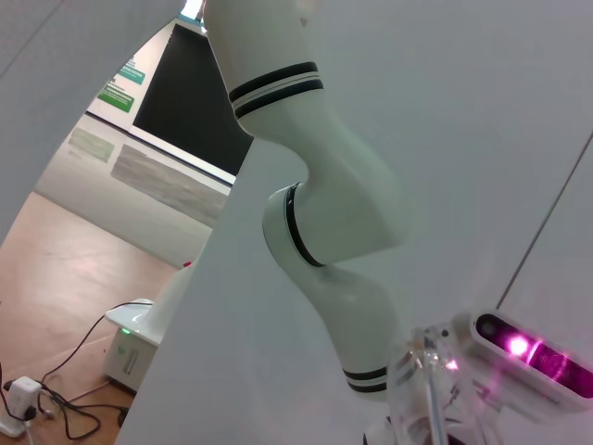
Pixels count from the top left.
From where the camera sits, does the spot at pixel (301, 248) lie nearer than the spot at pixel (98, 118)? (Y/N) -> Y
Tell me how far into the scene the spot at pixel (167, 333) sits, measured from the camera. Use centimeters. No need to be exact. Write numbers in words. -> eighty-three centimetres
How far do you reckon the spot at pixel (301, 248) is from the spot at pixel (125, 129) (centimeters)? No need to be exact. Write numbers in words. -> six hundred thirty centimetres
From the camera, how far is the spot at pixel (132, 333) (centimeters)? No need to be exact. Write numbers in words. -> two hundred three centimetres
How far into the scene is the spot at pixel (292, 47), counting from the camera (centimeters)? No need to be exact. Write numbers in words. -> forty centimetres
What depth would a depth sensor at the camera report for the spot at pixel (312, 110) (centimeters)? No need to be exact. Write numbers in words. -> forty centimetres
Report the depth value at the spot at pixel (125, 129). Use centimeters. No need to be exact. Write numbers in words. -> six hundred thirty-one centimetres
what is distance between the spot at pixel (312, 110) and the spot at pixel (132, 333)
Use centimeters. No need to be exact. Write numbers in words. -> one hundred eighty-one centimetres
